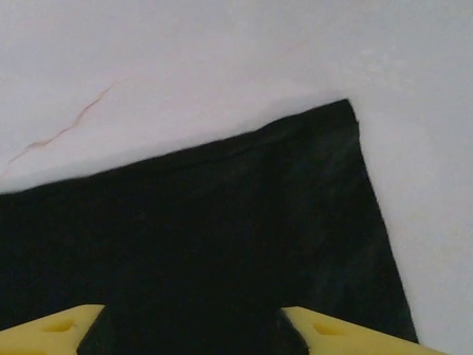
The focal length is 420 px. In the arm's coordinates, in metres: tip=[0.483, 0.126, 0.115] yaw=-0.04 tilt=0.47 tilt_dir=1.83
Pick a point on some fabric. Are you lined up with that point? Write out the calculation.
Fabric: pixel (208, 236)
Where the gripper would land: (222, 247)
Gap right in the picture ~ -0.006 m
Gap up in the picture ~ 0.005 m
Picture right, in the arm's axes = (cos(yaw), sin(yaw)) = (cos(-0.04), sin(-0.04)) = (0.999, -0.040)
Picture up, in the arm's axes = (-sin(yaw), cos(yaw)) = (0.040, 0.999)
Move = gap right * picture right + gap up * picture up = -0.006 * (0.999, -0.040) + 0.005 * (0.040, 0.999) = (-0.006, 0.005) m
Target = tip + move = (0.483, 0.126) + (-0.006, 0.005) = (0.477, 0.131) m
Length of the move = sqrt((-0.006)**2 + 0.005**2) = 0.008 m
Lined up (within 0.02 m)? 0.008 < 0.02, so yes
